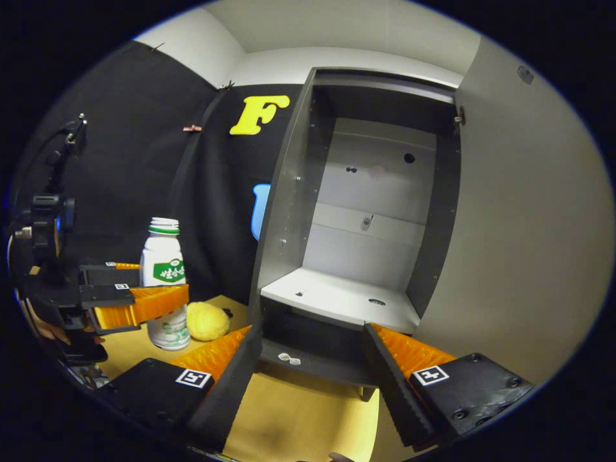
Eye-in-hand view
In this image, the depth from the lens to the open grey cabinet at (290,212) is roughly 449 mm.
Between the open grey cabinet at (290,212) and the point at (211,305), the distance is 448 mm.
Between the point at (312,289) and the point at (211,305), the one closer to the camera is the point at (312,289).
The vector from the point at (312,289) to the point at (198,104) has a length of 1205 mm.
